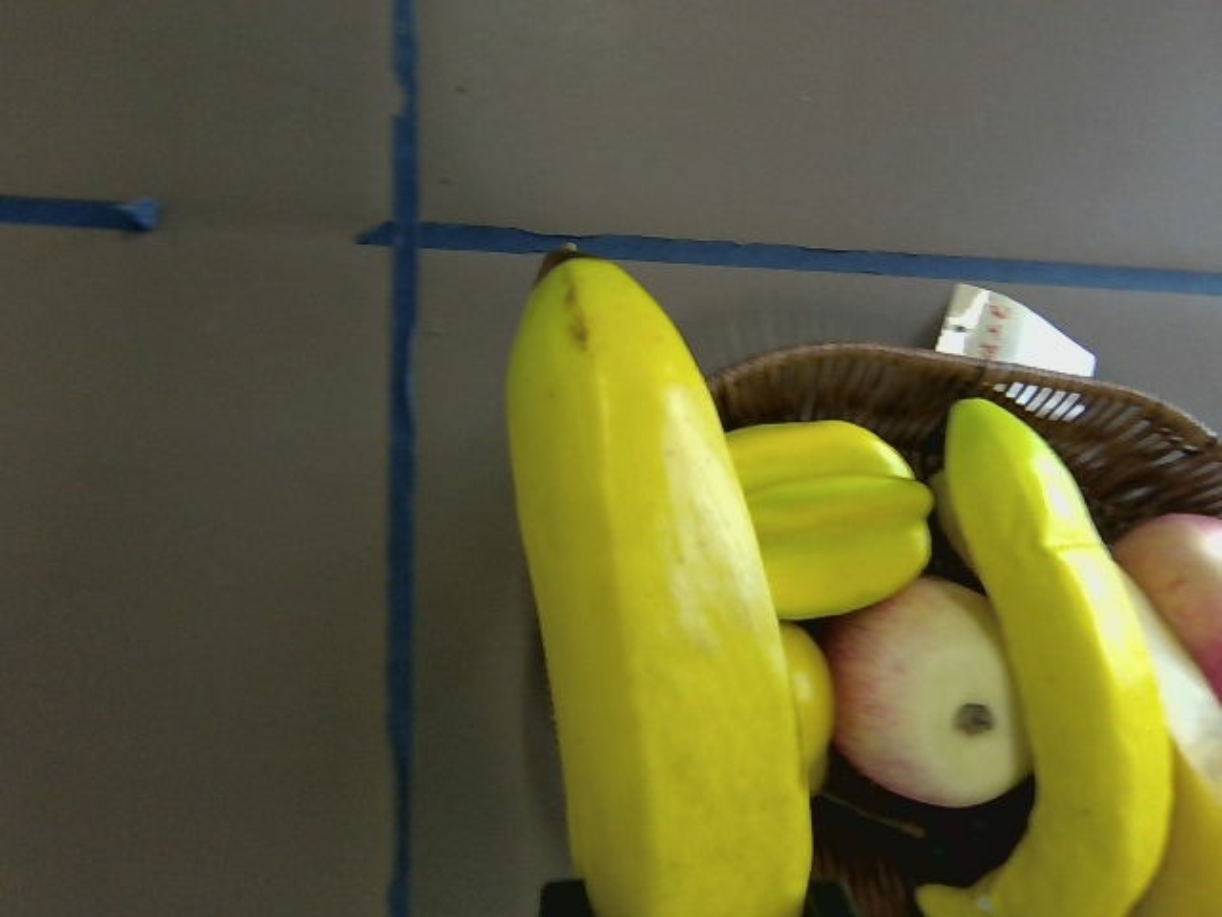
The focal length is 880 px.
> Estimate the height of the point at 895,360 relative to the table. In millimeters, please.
46mm
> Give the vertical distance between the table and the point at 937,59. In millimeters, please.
0mm
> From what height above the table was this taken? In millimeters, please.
352mm
